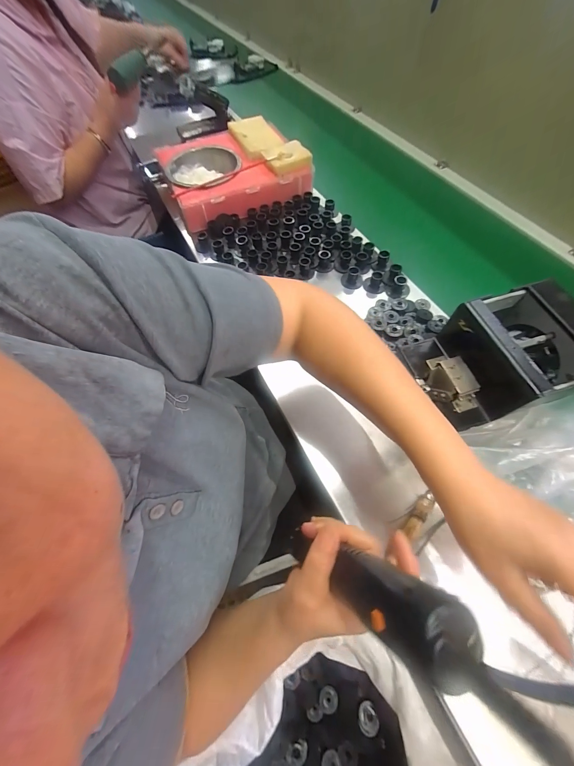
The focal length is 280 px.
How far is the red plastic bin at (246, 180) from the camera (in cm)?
62.0
